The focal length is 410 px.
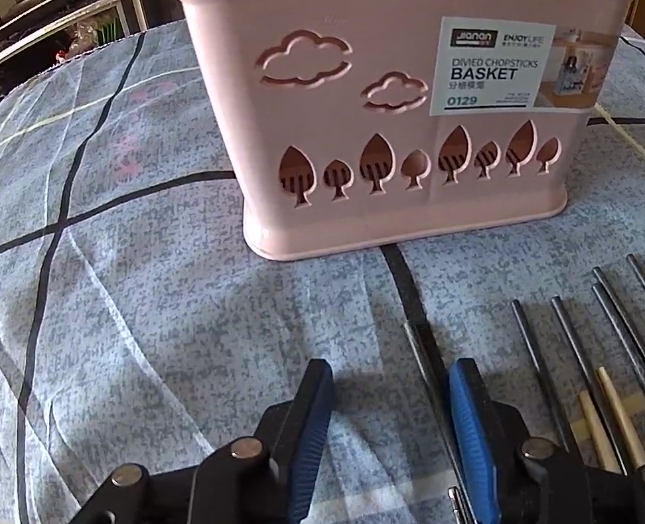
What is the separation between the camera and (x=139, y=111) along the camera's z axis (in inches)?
9.69

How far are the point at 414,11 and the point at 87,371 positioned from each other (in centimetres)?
16.0

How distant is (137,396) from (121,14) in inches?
41.76

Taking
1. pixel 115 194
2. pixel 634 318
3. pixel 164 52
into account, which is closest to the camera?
pixel 634 318

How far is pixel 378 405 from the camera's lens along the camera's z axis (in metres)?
0.117

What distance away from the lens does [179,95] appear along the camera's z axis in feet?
0.819

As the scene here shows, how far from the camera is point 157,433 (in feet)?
0.385

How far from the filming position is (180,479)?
0.073 metres

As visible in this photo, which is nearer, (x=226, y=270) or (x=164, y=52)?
(x=226, y=270)

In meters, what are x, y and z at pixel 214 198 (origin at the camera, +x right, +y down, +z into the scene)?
(-0.050, -0.029, 0.182)

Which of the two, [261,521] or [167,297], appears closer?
[261,521]

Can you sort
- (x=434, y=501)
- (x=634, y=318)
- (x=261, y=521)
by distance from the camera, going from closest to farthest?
(x=261, y=521)
(x=434, y=501)
(x=634, y=318)

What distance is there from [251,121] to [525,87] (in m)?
0.087

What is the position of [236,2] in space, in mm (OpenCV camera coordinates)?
(-24, -63, 85)

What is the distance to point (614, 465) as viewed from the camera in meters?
0.089

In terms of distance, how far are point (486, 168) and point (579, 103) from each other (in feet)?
0.145

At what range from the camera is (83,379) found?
13.1 cm

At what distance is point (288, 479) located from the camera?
0.072 meters

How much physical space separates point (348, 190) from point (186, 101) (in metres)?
0.161

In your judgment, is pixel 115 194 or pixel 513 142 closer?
pixel 513 142

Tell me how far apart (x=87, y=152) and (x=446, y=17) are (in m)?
0.227

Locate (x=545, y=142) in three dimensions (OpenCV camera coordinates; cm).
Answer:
(8.2, -4.6, 13.1)

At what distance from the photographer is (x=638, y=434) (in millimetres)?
95
